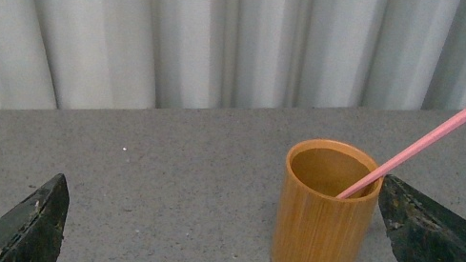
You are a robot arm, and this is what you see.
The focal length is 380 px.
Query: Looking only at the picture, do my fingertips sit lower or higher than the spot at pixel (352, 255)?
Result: Higher.
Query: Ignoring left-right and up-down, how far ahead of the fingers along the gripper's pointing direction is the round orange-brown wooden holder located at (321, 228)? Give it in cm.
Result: 14.9 cm.
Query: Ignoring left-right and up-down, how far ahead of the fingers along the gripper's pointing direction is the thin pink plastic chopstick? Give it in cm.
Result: 16.7 cm.
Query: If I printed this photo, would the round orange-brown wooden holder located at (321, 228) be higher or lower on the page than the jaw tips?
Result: Lower.
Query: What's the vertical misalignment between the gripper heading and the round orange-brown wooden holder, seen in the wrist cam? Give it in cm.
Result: Down: 18.9 cm.
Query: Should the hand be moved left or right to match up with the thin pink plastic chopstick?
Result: Right.
